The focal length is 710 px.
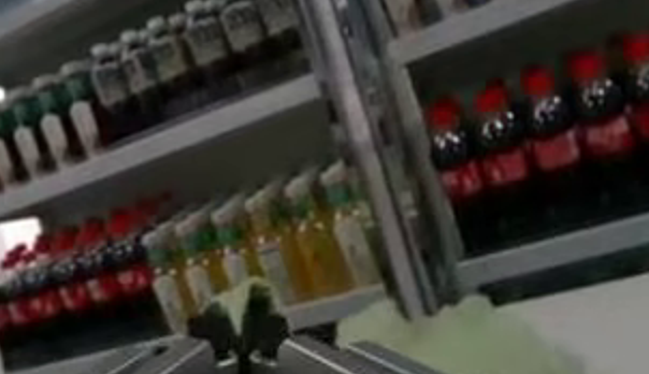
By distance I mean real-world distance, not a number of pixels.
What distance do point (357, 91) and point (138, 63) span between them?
0.46m

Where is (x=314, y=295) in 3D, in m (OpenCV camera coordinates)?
(-0.021, 0.181, 1.197)

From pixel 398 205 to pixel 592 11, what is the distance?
555 millimetres

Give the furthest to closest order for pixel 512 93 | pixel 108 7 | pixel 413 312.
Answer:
pixel 108 7 → pixel 512 93 → pixel 413 312

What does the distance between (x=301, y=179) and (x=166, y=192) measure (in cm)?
42.5

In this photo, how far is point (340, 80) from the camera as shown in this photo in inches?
40.12

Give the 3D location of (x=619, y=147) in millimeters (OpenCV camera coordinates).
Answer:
(402, -56, 1043)

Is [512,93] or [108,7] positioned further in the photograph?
[108,7]

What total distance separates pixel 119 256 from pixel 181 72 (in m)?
0.36

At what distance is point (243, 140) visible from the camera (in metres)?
1.50

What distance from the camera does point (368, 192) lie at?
103.7 cm

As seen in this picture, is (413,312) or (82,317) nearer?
(413,312)

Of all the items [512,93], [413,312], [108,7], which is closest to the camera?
[413,312]

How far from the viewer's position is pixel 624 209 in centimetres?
106.2

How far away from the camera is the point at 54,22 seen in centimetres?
138.3

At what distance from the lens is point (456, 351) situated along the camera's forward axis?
56.9 cm

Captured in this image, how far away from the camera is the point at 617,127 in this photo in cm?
104.1

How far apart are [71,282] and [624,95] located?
3.250 feet

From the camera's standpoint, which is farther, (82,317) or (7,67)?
(7,67)

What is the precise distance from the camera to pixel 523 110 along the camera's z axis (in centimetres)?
110.7

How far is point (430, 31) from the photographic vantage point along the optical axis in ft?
3.55

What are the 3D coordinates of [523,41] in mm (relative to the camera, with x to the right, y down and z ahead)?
(352, -263, 1331)

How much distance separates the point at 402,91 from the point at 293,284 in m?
0.37
